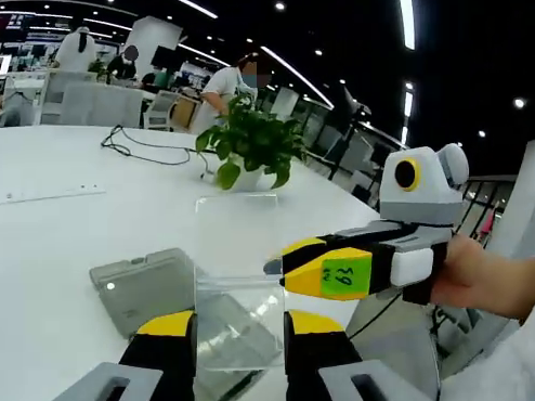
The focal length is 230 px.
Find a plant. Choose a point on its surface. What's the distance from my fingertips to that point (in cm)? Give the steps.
Where the fingertips would meet: at (243, 318), depth ≈ 11.6 cm
Plant: at (256, 140), depth ≈ 63.2 cm
Forward = object depth - fingertip depth = 63.2 - 11.6 = 51.6 cm
Right of the fingertips ≈ 5.0 cm
Down from the fingertips ≈ -26.4 cm
Distance = sqrt(forward^2 + right^2 + down^2) = sqrt(51.6^2 + 5.0^2 + (-26.4)^2) = 58.2 cm
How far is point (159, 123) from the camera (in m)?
2.634
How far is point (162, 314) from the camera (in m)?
0.257
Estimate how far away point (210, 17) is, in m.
3.463
